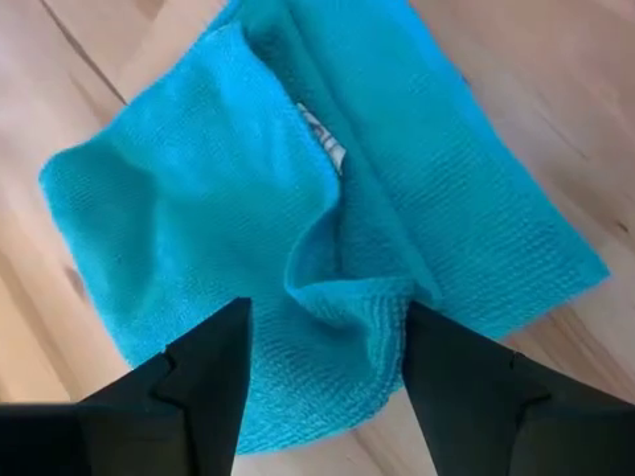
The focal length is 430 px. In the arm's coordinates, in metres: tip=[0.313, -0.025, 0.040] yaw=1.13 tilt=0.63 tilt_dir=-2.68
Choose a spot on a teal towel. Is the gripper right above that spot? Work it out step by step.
Teal towel: pixel (388, 226)
Where the gripper would land: (328, 315)
Error right in the picture ≈ 0.010 m
Error up in the picture ≈ 0.024 m
Picture right, in the arm's axes = (cos(yaw), sin(yaw)) = (cos(1.13), sin(1.13)) = (0.427, 0.904)
Picture up, in the arm's axes = (-sin(yaw), cos(yaw)) = (-0.904, 0.427)
Move = error right · picture right + error up · picture up = 0.010 · (0.427, 0.904) + 0.024 · (-0.904, 0.427) = (-0.017, 0.019) m
Target = tip + move = (0.313, -0.025) + (-0.017, 0.019) = (0.296, -0.006) m
Length of the move = √((-0.017)² + 0.019²) = 0.025 m
Lined up (within 0.02 m)? 0.025 ≥ 0.02, so no
